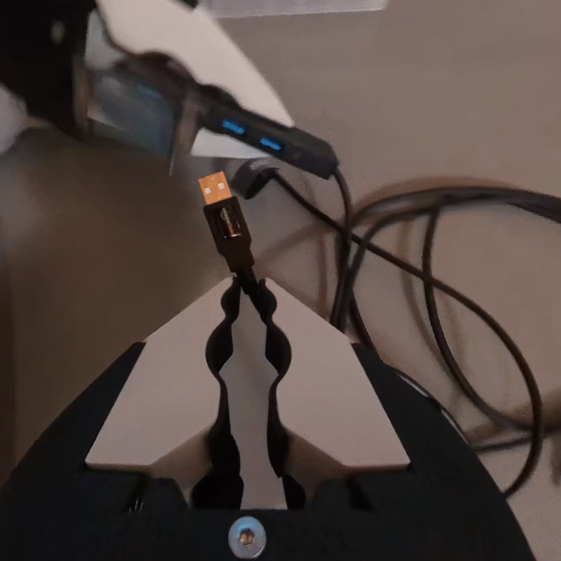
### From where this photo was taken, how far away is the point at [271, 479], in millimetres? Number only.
183

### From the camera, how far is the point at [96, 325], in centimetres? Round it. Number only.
21

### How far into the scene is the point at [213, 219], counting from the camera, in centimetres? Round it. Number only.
14

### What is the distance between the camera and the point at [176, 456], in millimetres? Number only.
61

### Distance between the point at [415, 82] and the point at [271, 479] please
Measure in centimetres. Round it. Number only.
29

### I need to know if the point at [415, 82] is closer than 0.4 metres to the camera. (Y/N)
Y.

